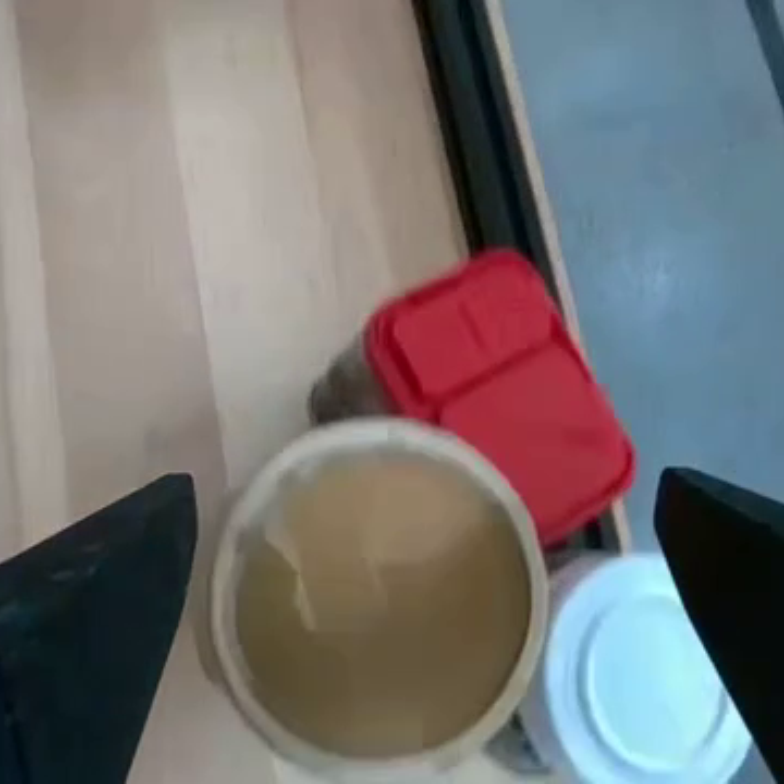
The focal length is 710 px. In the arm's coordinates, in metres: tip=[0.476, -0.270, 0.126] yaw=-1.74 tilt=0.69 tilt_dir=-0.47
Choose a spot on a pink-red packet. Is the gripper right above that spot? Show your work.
Pink-red packet: at (495, 403)
Where the gripper would land: (394, 525)
Offset right in the picture: about 0.031 m
Offset up in the picture: about 0.031 m
Picture right, in the arm's axes = (cos(yaw), sin(yaw)) = (cos(-1.74), sin(-1.74)) = (-0.168, -0.986)
Picture up, in the arm's axes = (-sin(yaw), cos(yaw)) = (0.986, -0.168)
Move = offset right * picture right + offset up * picture up = 0.031 * (-0.168, -0.986) + 0.031 * (0.986, -0.168) = (0.025, -0.036) m
New position = tip + move = (0.476, -0.270) + (0.025, -0.036) = (0.501, -0.306) m
Length of the move = sqrt(0.025^2 + (-0.036)^2) = 0.044 m
Lined up (within 0.02 m)? 0.044 >= 0.02, so no
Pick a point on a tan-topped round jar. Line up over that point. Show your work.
Tan-topped round jar: at (382, 578)
Where the gripper would land: (394, 525)
Offset right in the picture: about -0.002 m
Offset up in the picture: about -0.008 m
Picture right, in the arm's axes = (cos(yaw), sin(yaw)) = (cos(-1.74), sin(-1.74)) = (-0.168, -0.986)
Picture up, in the arm's axes = (-sin(yaw), cos(yaw)) = (0.986, -0.168)
Move = offset right * picture right + offset up * picture up = -0.002 * (-0.168, -0.986) + (-0.008) * (0.986, -0.168) = (-0.008, 0.003) m
New position = tip + move = (0.476, -0.270) + (-0.008, 0.003) = (0.468, -0.267) m
Length of the move = sqrt((-0.008)^2 + 0.003^2) = 0.009 m
Lined up before the move (within 0.02 m)? 0.009 < 0.02, so yes
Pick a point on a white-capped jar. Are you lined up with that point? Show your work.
White-capped jar: at (637, 687)
Where the gripper would land: (394, 525)
Offset right in the picture: about 0.046 m
Offset up in the picture: about -0.028 m
Picture right, in the arm's axes = (cos(yaw), sin(yaw)) = (cos(-1.74), sin(-1.74)) = (-0.168, -0.986)
Picture up, in the arm's axes = (-sin(yaw), cos(yaw)) = (0.986, -0.168)
Move = offset right * picture right + offset up * picture up = 0.046 * (-0.168, -0.986) + (-0.028) * (0.986, -0.168) = (-0.035, -0.041) m
New position = tip + move = (0.476, -0.270) + (-0.035, -0.041) = (0.441, -0.311) m
Length of the move = sqrt((-0.035)^2 + (-0.041)^2) = 0.054 m
Lined up (within 0.02 m)? 0.054 >= 0.02, so no
